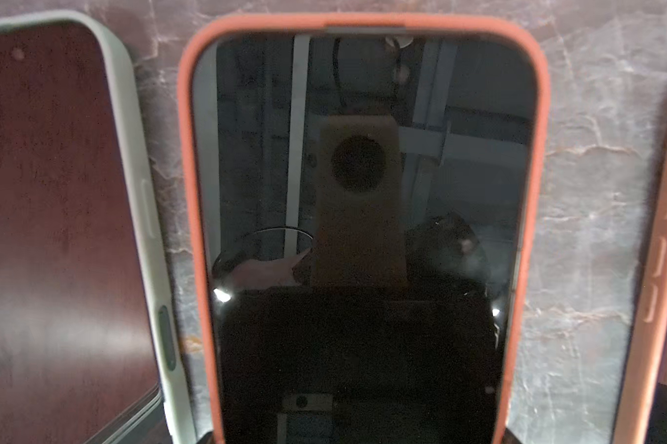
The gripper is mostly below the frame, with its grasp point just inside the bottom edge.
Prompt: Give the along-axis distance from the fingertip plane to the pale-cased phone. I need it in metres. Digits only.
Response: 0.036

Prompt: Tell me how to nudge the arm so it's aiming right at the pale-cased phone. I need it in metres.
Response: left: 0.107, up: 0.041

